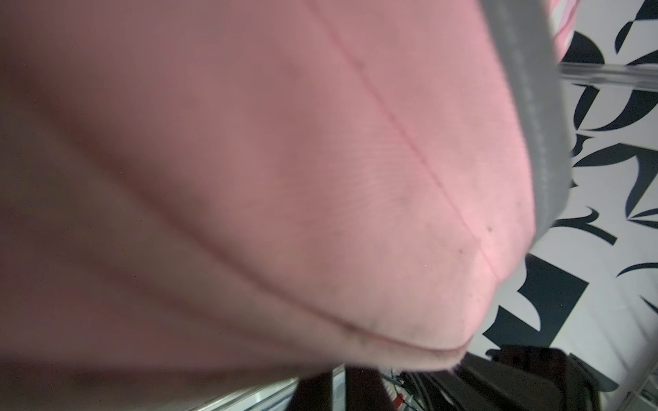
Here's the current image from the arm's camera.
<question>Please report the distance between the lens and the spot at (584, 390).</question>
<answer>I'd estimate 0.118 metres.</answer>
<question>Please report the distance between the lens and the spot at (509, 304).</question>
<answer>I'd estimate 0.656 metres.</answer>
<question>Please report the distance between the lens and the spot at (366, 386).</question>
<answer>I'd estimate 0.062 metres.</answer>
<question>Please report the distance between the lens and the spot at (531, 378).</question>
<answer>I'd estimate 0.119 metres.</answer>
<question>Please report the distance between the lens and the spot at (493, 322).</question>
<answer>I'd estimate 0.672 metres.</answer>
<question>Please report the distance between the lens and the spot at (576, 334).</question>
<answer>I'd estimate 0.568 metres.</answer>
